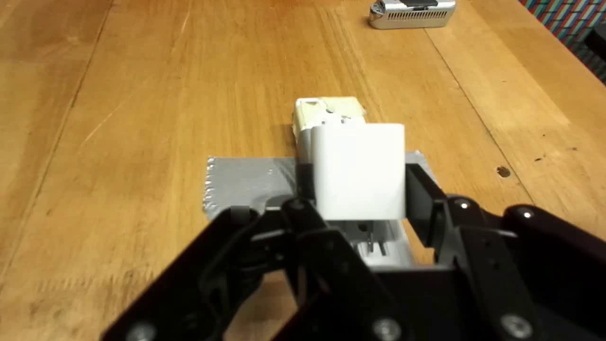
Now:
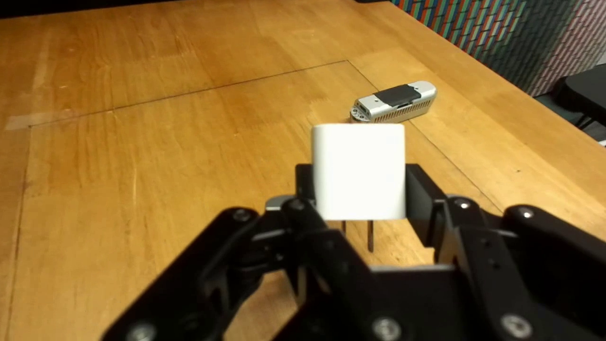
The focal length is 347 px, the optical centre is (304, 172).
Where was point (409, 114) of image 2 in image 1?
[424, 22]
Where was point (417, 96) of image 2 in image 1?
[434, 4]
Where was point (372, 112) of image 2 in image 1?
[387, 6]
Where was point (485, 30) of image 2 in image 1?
[574, 11]
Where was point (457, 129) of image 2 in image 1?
[464, 43]
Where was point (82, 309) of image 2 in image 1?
[131, 77]
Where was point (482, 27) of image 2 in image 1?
[571, 6]
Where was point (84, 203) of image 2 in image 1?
[147, 24]
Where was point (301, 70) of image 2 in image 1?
out of view
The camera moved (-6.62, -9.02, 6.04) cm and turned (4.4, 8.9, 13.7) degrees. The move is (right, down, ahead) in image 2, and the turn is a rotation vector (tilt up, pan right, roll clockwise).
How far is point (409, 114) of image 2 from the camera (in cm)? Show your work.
Match in image 1: (424, 22)
Lens distortion: small
Without the rotation = (424, 22) rotated by (-4.4, -8.9, -13.7) degrees = (331, 40)
Parallax in x = 331 - 409 = -78 px
Pixels from centre = 331 - 304 = 27 px
Depth = (focal length · move right - pixels from centre · move ahead) / parallax = (347 · (-6.62) - 27 · 6.04) / (-78) = (-2297.14 - 163.08) / (-78) = -2460.22 / (-78) = 31.5 cm
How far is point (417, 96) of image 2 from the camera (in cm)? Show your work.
Match in image 1: (434, 4)
Lens distortion: small
Without the rotation = (434, 4) rotated by (-4.4, -8.9, -13.7) degrees = (336, 23)
Parallax in x = 336 - 417 = -81 px
Pixels from centre = 336 - 304 = 32 px
Depth = (focal length · move right - pixels from centre · move ahead) / parallax = (347 · (-6.62) - 32 · 6.04) / (-81) = (-2297.14 - 193.28) / (-81) = -2490.42 / (-81) = 30.7 cm
